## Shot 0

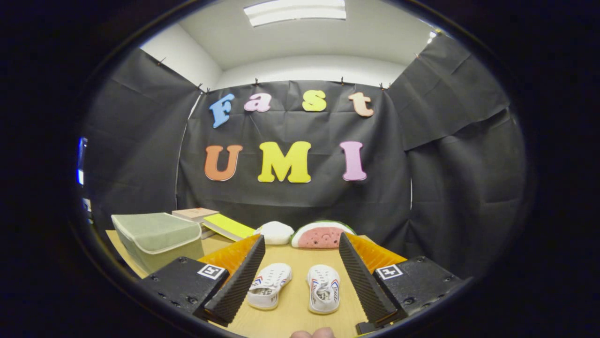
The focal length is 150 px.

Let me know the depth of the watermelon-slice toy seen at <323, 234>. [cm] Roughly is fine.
59 cm.
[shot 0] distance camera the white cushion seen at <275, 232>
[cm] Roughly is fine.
62 cm.
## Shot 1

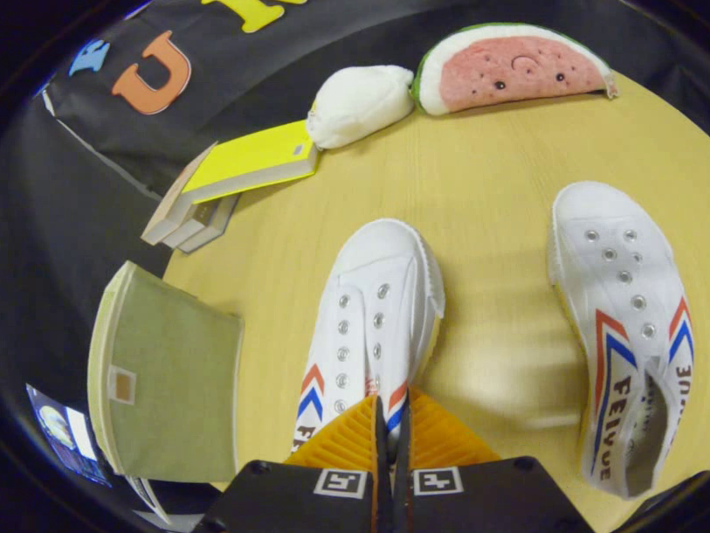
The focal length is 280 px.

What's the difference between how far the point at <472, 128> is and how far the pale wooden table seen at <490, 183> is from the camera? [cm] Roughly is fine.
5 cm.
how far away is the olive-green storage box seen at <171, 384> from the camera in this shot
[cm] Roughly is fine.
23 cm.
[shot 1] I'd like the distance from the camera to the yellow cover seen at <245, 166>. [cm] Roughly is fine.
44 cm.
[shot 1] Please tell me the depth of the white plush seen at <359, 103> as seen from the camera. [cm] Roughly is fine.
34 cm.
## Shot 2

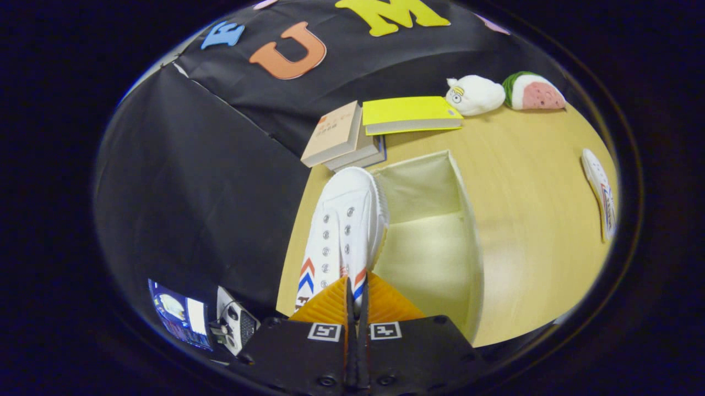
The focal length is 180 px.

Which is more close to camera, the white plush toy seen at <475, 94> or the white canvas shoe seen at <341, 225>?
The white canvas shoe.
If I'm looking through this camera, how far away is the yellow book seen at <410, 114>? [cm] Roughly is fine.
40 cm.
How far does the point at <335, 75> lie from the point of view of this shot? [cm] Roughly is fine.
54 cm.
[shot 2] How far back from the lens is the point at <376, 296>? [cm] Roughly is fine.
10 cm.
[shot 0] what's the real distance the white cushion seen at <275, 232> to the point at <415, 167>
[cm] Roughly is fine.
99 cm.
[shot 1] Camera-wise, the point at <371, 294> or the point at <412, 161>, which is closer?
The point at <371, 294>.
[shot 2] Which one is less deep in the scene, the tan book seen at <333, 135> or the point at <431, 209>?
The point at <431, 209>.
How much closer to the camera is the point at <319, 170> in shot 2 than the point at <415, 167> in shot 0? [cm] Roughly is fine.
19 cm.
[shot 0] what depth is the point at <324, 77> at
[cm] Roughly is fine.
125 cm.
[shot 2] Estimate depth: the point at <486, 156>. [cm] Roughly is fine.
31 cm.
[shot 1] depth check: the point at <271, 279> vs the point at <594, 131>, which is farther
The point at <271, 279>.
